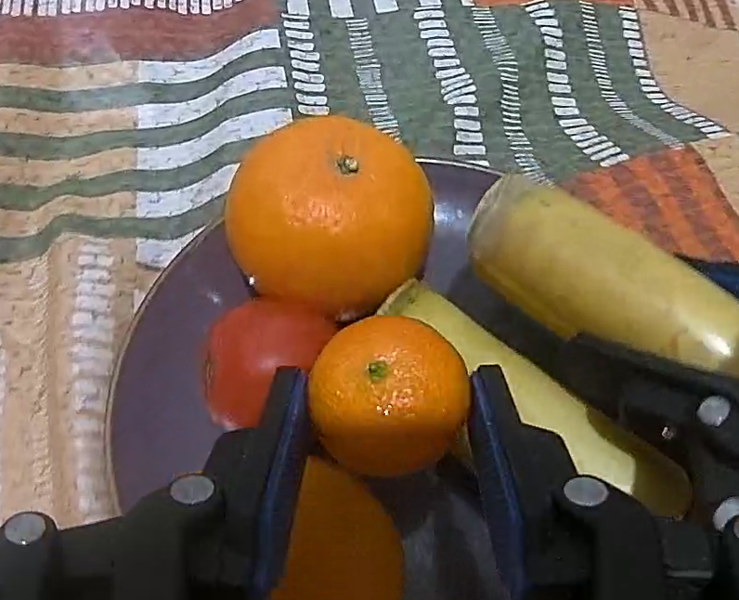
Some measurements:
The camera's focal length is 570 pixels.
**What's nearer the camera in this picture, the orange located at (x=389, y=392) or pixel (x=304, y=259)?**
orange located at (x=389, y=392)

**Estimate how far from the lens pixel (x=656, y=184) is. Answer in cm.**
22.6

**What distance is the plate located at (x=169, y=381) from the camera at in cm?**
17.5

